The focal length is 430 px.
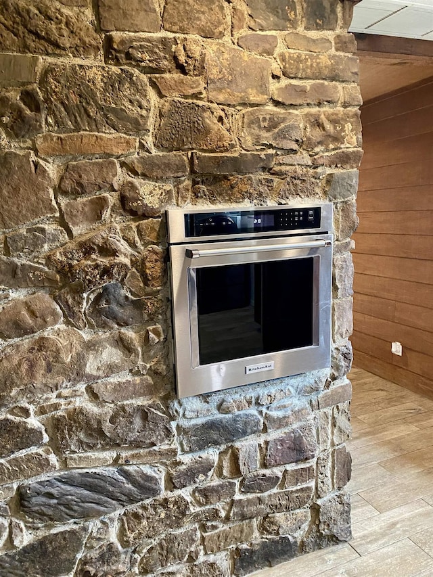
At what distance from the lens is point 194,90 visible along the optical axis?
155cm

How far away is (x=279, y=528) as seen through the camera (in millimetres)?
1911

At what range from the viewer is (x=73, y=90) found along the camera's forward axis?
1405 millimetres

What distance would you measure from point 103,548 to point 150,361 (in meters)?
0.74

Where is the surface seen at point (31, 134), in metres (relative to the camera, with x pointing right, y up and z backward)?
(-0.60, 0.50, -1.39)

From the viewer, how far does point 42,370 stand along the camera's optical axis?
150cm

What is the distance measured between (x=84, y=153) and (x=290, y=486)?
1.60 metres

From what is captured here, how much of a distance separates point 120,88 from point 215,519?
1.69m

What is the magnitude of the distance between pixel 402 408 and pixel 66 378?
2.59 metres

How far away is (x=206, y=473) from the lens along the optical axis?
1.75 meters

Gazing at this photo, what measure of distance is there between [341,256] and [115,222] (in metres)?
0.97

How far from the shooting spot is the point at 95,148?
1.46 meters

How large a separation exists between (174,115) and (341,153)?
2.37ft

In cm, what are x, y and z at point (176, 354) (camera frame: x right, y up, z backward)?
(-15, -25, -162)

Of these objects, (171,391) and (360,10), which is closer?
(171,391)

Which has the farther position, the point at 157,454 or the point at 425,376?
the point at 425,376

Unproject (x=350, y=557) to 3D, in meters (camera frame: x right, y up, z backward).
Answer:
(0.60, -1.20, -1.93)

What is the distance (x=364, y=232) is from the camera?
3820 millimetres

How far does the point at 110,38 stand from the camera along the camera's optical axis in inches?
56.0

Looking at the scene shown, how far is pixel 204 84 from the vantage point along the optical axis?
1556mm

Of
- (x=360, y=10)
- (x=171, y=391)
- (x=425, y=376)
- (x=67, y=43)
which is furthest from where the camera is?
(x=425, y=376)

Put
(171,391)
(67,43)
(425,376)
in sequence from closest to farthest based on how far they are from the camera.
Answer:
(67,43), (171,391), (425,376)

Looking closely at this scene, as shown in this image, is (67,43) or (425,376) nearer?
(67,43)
